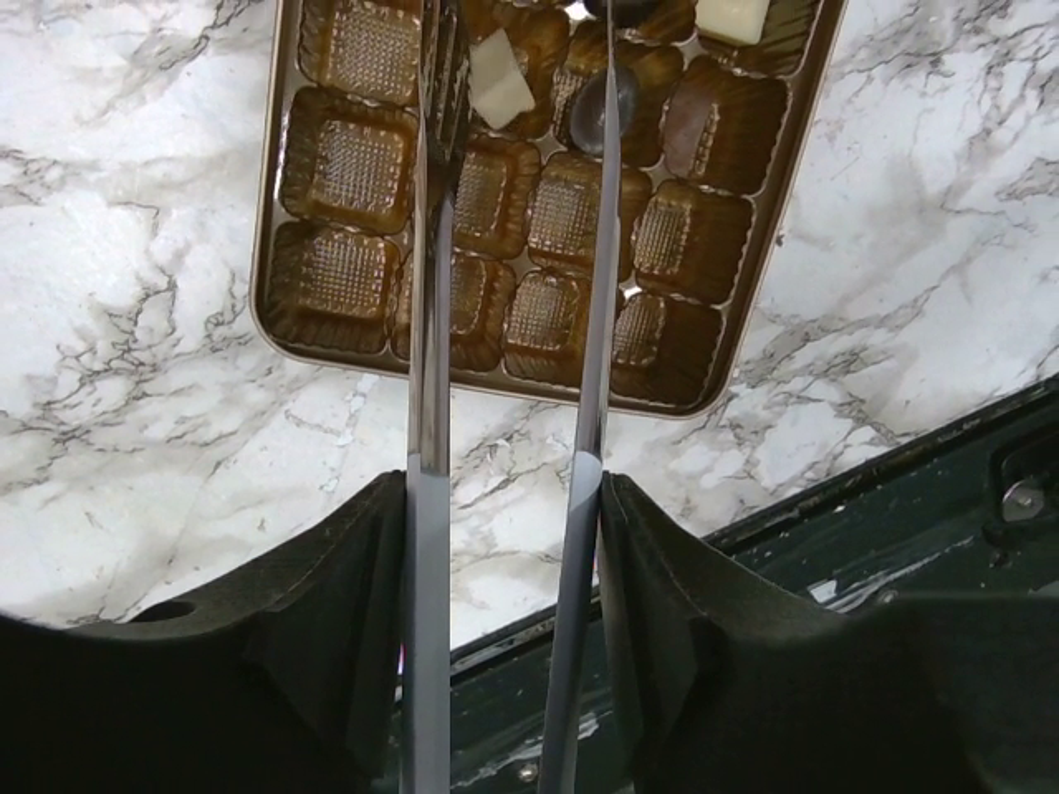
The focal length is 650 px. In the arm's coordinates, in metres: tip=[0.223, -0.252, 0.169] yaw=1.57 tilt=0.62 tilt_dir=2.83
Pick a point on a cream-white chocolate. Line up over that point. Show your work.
Cream-white chocolate: at (502, 95)
Going straight down, the gripper lands at: (459, 382)
Offset right in the image ≈ 0.020 m
Offset up in the image ≈ 0.102 m
Image right, in the arm's axes = (cos(yaw), sin(yaw)) = (cos(1.57), sin(1.57)) = (0.001, 1.000)
Image up, in the arm's axes = (-sin(yaw), cos(yaw)) = (-1.000, 0.001)
Move = offset right × image right + offset up × image up = 0.020 × (0.001, 1.000) + 0.102 × (-1.000, 0.001) = (-0.102, 0.020) m
New position = tip + move = (0.223, -0.252) + (-0.102, 0.020) = (0.121, -0.232) m
Distance to move = √((-0.102)² + 0.020²) = 0.104 m
Lined up before the move (within 0.02 m)? 0.104 ≥ 0.02, so no
